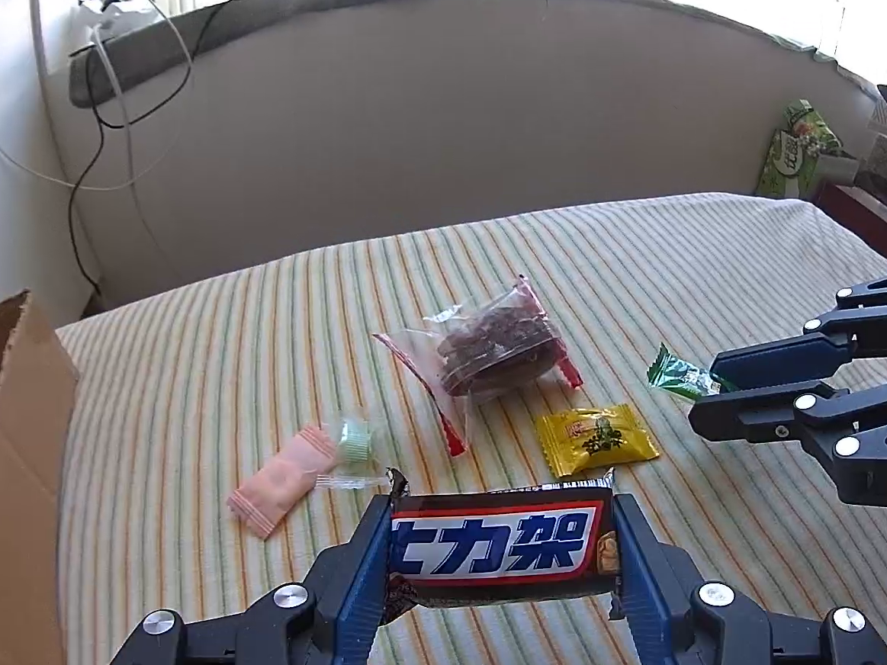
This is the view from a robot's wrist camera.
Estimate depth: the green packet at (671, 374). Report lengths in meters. approximately 0.178 m
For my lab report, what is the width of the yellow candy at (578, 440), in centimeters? approximately 2.3 cm
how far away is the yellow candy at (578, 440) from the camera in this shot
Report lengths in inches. approximately 7.0 in
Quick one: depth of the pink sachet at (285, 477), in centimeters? approximately 16.2 cm
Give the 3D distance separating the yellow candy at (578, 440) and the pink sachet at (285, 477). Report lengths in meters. approximately 0.113 m
